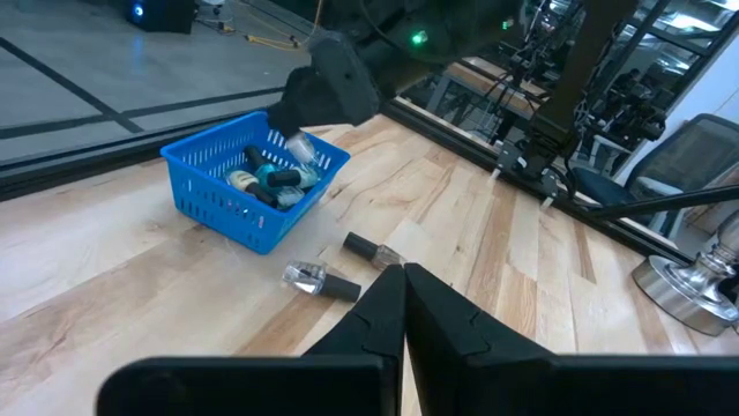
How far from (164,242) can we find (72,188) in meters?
0.088

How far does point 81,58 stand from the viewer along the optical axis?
237.5 centimetres

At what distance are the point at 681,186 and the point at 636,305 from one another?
2458 mm

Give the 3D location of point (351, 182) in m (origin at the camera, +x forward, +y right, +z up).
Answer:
(0.482, -0.026, 0.038)

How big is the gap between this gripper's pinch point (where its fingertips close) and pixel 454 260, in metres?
0.329

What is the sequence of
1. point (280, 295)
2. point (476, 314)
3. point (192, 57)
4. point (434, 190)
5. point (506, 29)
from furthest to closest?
point (192, 57) > point (434, 190) > point (280, 295) > point (506, 29) > point (476, 314)

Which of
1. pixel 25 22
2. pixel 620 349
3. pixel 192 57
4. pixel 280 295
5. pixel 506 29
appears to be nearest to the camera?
pixel 506 29

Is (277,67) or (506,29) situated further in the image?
(277,67)

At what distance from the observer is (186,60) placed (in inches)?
118.39

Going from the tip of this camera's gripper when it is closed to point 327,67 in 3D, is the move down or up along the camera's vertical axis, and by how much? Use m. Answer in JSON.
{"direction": "up", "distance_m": 0.104}

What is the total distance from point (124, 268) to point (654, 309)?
0.634 m

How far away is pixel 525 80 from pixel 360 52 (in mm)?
2149

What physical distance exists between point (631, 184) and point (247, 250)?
2.745m

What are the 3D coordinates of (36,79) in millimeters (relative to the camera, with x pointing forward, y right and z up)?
(1999, -1813, 717)

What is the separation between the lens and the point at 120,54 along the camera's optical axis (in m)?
2.642

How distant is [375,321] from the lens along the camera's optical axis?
70 millimetres

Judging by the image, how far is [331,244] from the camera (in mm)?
366

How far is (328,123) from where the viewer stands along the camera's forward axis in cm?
30.3

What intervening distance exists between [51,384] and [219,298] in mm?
100

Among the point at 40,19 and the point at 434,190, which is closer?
the point at 434,190

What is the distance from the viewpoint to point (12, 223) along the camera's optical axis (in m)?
0.252

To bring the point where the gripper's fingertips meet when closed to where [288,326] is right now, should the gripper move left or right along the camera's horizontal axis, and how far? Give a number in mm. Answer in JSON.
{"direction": "left", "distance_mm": 72}

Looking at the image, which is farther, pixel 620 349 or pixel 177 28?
pixel 177 28

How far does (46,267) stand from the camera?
0.779ft

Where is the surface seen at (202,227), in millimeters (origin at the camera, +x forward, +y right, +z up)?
(317, -144, -13)

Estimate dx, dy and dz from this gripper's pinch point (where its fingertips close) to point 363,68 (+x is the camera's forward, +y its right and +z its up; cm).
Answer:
(11.3, -1.5, 10.5)

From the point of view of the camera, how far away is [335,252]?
0.358m
